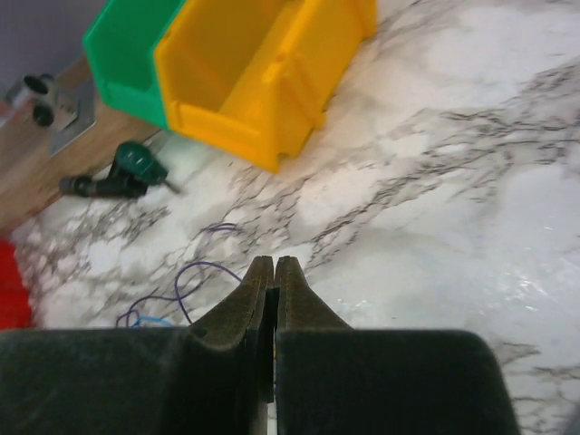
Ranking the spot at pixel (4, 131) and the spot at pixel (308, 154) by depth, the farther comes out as the spot at pixel (4, 131).
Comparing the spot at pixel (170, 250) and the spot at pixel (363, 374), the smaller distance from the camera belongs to the spot at pixel (363, 374).
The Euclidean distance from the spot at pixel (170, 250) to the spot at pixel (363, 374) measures 326 mm.
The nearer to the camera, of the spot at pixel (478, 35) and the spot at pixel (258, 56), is the spot at pixel (478, 35).
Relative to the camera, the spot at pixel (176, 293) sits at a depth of 315 mm.
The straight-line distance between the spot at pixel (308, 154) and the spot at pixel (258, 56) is 119 mm.
